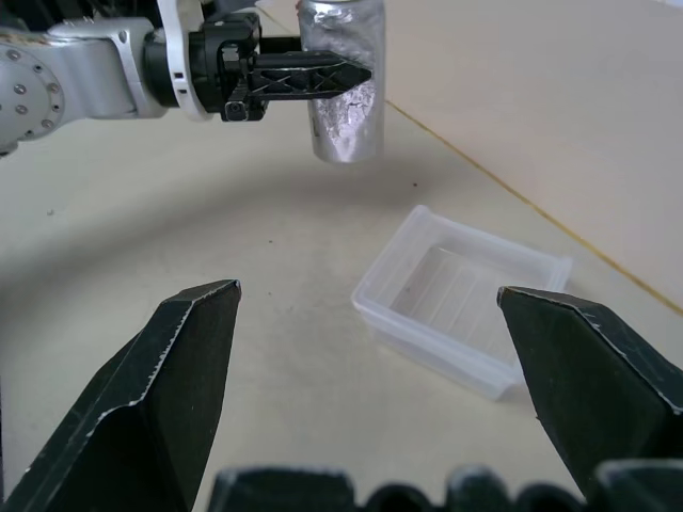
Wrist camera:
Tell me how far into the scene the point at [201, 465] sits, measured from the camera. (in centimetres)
Depth: 7.6 cm.
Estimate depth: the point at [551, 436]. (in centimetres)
It's 8.3 cm away.
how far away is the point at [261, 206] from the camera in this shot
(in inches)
Approximately 14.4 in.
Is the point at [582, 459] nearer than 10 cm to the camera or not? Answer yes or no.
yes
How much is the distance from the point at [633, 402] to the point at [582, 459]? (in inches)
Straight line: 0.7 in.
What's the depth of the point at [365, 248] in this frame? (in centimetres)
Depth: 32.6 cm.
